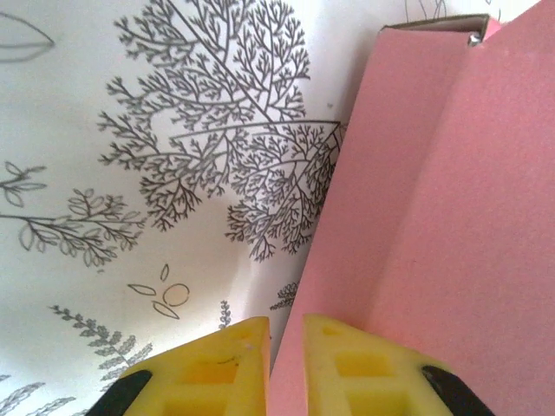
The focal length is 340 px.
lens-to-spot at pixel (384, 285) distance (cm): 8.3
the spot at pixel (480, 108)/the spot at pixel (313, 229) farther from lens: spot at pixel (313, 229)
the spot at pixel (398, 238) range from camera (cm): 8.1
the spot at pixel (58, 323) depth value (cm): 7.8
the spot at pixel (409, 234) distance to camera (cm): 8.0
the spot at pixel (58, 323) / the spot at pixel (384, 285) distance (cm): 7.8
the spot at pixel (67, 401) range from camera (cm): 8.6
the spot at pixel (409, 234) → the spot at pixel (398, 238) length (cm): 0.3
